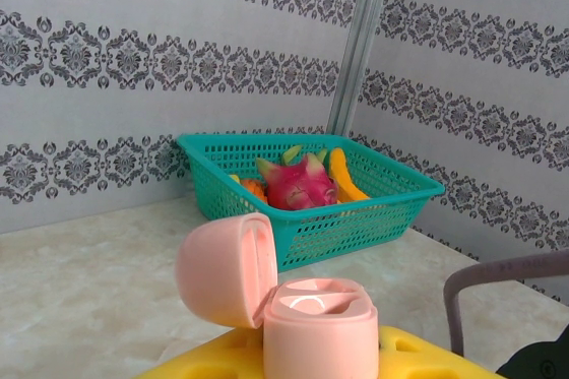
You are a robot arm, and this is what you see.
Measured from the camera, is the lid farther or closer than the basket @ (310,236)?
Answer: closer
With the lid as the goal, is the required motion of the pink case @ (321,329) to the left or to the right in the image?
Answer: left
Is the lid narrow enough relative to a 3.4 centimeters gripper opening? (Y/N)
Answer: Y
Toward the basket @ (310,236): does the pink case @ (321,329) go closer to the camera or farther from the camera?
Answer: farther
